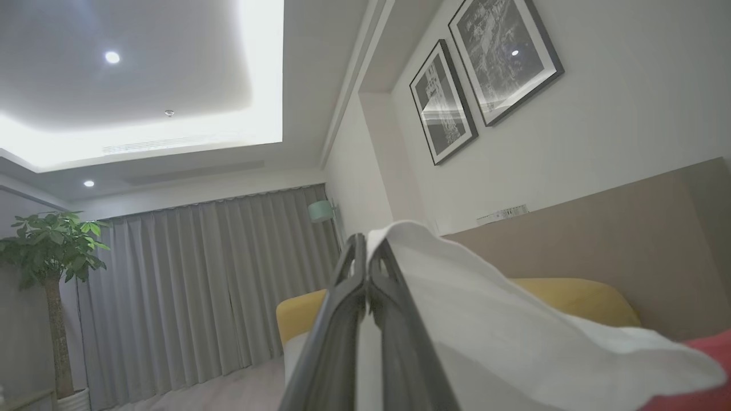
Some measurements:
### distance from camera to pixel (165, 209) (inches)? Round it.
I'd say 133 in.

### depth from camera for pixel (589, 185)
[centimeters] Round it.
Close to 103 cm.

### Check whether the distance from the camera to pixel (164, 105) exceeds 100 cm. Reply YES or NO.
YES

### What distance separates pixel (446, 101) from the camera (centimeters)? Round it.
165 cm.

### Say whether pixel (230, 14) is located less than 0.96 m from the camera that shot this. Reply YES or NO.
NO

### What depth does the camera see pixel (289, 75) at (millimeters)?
It's roughly 2268 mm from the lens.

